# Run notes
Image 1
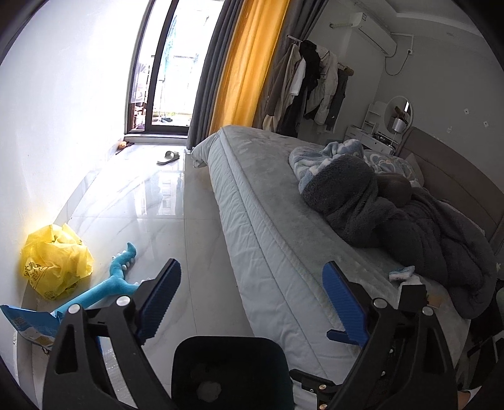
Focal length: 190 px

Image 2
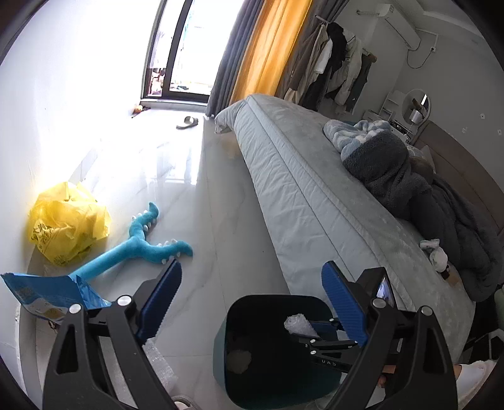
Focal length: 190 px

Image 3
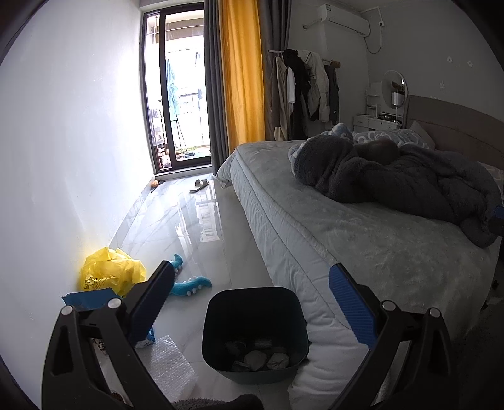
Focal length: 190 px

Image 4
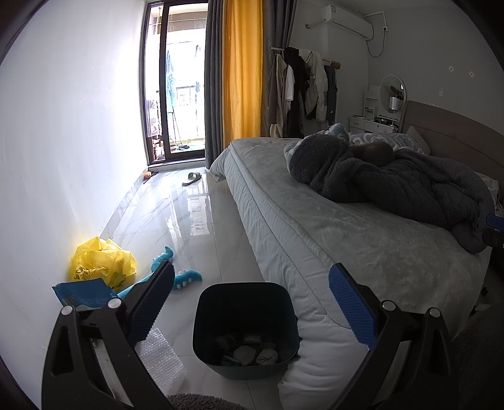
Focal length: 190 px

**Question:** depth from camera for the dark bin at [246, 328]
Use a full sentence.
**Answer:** Along the camera's viewing axis, the dark bin at [246, 328] is 54.2 centimetres out.

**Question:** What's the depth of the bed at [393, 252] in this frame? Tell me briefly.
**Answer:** The bed at [393, 252] sits 30.4 centimetres from the camera.

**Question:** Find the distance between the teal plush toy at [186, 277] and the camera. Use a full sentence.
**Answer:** The distance between the lens and the teal plush toy at [186, 277] is 77.3 centimetres.

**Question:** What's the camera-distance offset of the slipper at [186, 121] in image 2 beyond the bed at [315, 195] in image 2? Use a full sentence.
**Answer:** The camera's distance to the slipper at [186, 121] in image 2 is greater than its distance to the bed at [315, 195] in image 2 by 101.6 centimetres.

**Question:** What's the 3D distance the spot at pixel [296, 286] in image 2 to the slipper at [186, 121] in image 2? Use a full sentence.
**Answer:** Measured point to point, the spot at pixel [296, 286] in image 2 and the slipper at [186, 121] in image 2 are 151.3 centimetres apart.

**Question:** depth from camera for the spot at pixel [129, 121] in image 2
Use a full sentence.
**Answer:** The distance between the lens and the spot at pixel [129, 121] in image 2 is 127.9 centimetres.

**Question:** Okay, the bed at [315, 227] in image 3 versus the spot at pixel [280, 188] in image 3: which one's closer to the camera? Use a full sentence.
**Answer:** Depth-wise, of the bed at [315, 227] in image 3 and the spot at pixel [280, 188] in image 3, the nearer is the bed at [315, 227] in image 3.

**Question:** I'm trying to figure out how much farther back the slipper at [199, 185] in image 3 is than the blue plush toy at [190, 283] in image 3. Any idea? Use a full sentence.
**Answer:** Along the optical axis, the slipper at [199, 185] in image 3 is offset behind the blue plush toy at [190, 283] in image 3 by 106.4 centimetres.

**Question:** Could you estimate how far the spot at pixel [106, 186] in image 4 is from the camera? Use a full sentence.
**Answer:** The estimated depth of the spot at pixel [106, 186] in image 4 from the camera is 104.3 centimetres.

